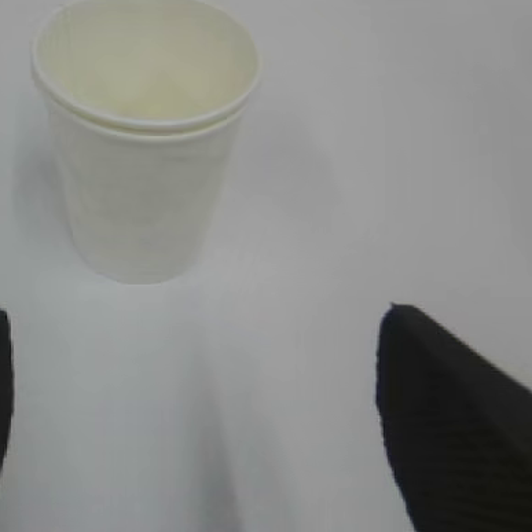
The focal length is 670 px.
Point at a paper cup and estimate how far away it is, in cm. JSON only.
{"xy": [147, 74], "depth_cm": 25.3}
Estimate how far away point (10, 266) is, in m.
0.252
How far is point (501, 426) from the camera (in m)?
0.078
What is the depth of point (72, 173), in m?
0.219
